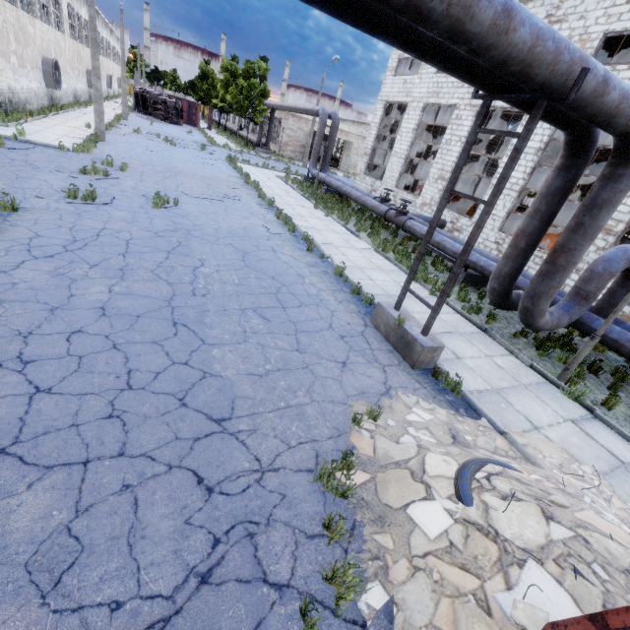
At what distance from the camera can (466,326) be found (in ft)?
29.6

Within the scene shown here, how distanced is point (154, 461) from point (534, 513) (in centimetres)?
398

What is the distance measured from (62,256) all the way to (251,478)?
642 cm

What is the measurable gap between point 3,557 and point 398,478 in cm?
382

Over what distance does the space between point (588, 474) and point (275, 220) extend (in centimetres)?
1246

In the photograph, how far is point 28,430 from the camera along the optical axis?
11.4ft

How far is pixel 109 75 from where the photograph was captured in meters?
49.6

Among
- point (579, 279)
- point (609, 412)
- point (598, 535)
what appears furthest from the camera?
point (579, 279)

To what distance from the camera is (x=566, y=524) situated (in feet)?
9.87

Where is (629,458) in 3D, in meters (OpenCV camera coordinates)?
(5.67, 2.58, 5.68)

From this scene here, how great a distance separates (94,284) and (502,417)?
817 centimetres

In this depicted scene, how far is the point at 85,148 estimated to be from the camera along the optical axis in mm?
15078

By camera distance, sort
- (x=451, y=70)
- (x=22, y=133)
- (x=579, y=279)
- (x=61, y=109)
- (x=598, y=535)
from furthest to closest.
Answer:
1. (x=61, y=109)
2. (x=22, y=133)
3. (x=579, y=279)
4. (x=451, y=70)
5. (x=598, y=535)

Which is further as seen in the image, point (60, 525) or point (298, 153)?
point (298, 153)

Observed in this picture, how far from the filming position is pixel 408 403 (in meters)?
5.41

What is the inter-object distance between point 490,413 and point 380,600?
13.2 ft

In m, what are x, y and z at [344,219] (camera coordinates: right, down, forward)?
(1.52, -5.01, 16.44)

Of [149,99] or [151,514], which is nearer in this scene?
[151,514]

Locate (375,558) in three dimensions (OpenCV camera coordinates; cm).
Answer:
(62, 248, 321)

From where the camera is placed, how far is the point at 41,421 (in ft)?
11.8

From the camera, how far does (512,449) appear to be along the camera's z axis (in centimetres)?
509

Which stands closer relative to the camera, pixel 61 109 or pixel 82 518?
pixel 82 518

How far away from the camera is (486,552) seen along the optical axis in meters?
2.89
